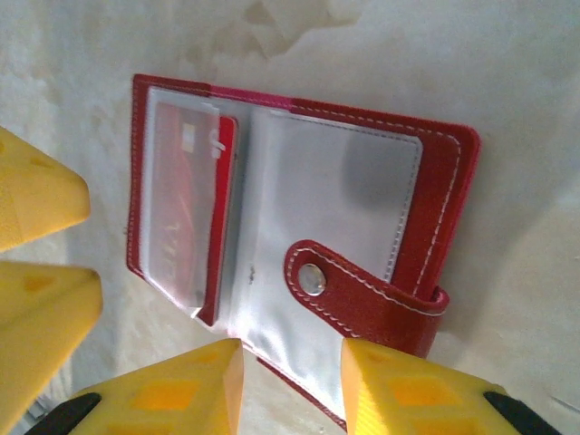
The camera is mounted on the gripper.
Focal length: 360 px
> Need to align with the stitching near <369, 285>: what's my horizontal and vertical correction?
right by 20 mm, then up by 17 mm
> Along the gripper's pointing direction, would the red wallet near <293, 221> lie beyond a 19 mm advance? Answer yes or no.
yes
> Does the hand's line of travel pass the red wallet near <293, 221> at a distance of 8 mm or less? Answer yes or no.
no
